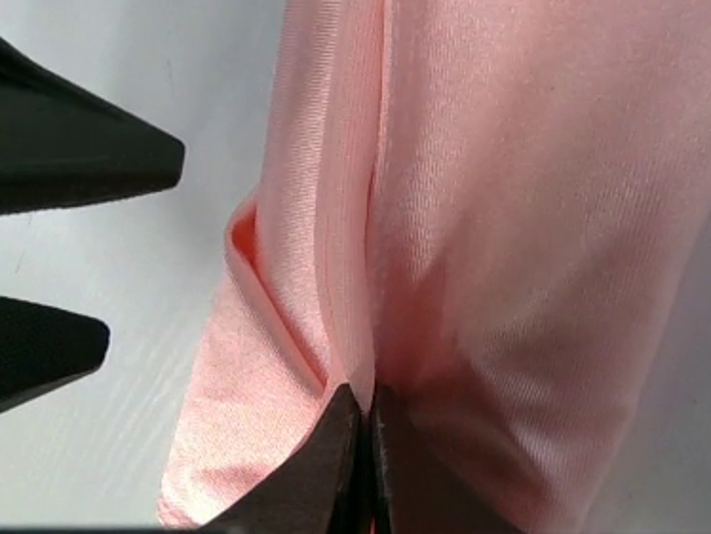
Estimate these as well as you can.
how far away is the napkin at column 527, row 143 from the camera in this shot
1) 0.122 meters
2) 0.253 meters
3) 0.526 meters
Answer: 1) 0.122 meters
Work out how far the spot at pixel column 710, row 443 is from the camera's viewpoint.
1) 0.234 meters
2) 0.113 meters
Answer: 2) 0.113 meters
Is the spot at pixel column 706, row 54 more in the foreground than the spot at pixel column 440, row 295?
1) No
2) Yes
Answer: 2) Yes
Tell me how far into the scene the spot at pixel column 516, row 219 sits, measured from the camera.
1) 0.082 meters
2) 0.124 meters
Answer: 2) 0.124 meters
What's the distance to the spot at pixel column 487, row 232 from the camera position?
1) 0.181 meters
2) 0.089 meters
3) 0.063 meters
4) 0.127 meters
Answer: 4) 0.127 meters
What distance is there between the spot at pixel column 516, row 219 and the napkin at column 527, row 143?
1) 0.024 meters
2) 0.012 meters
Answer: 2) 0.012 meters
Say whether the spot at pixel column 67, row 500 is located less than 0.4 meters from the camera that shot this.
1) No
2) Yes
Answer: 2) Yes
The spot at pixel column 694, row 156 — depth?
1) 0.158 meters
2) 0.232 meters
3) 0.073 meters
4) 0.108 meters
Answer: 4) 0.108 meters
